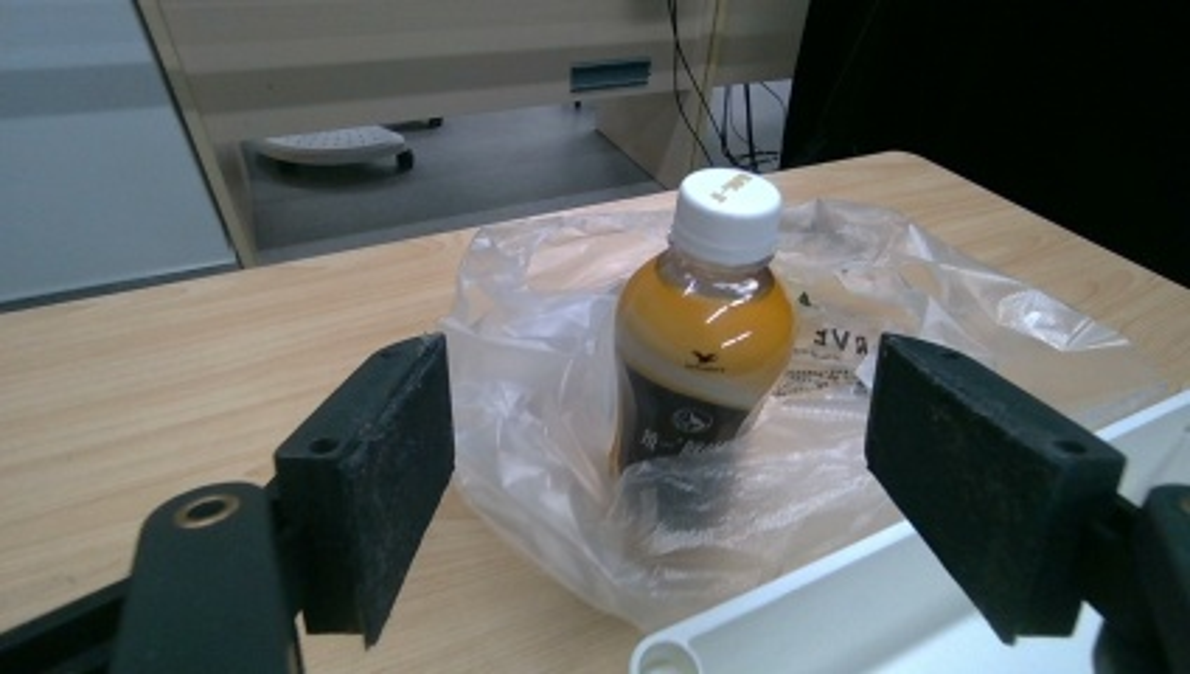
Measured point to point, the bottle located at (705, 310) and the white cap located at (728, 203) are 3 cm apart.
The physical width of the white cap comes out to 3 cm.
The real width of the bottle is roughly 6 cm.
